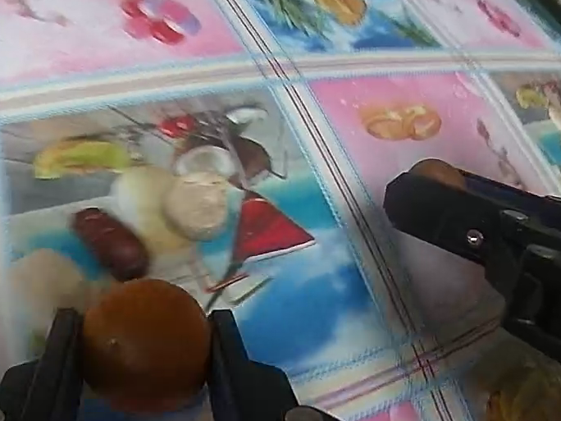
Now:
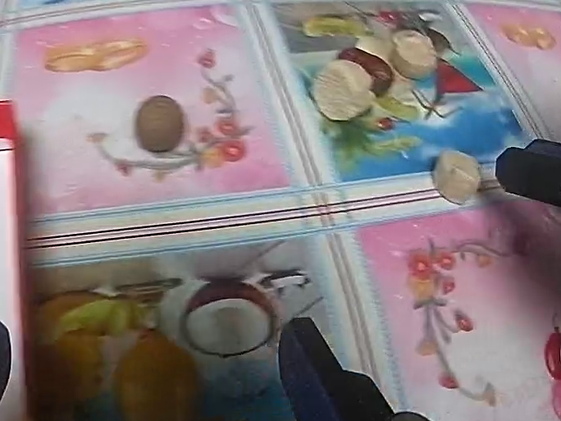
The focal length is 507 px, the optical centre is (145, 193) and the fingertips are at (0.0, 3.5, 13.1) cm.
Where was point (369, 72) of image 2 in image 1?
[102, 253]
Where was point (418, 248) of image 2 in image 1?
out of view
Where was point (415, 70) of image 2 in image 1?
[194, 232]
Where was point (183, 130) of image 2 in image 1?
out of view
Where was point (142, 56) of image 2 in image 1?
out of view
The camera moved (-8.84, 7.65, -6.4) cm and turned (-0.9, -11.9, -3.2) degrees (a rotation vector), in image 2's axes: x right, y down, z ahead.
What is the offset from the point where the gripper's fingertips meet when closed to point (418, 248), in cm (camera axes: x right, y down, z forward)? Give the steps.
Match in image 1: out of view, so can't triangulate
Depth by eye: about 18.5 cm
Right of the camera: about 11.2 cm
Down from the camera: about 2.3 cm
From the fingertips = (right, down, depth) - fingertips = (11.2, 2.3, 18.5) - (0.0, 3.5, 13.1) = (11.2, -1.2, 5.4) cm
If I closed now, would that point be between the fingertips? no
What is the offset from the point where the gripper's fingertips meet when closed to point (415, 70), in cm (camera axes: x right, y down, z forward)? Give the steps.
Match in image 1: (194, 232)
Lens distortion: too large to triangulate
Depth by eye: about 23.1 cm
Right of the camera: about 14.0 cm
Down from the camera: about -6.3 cm
From the fingertips = (right, down, depth) - fingertips = (14.0, -6.3, 23.1) - (0.0, 3.5, 13.1) = (14.0, -9.8, 10.0) cm
If I closed now, would that point be between the fingertips? no
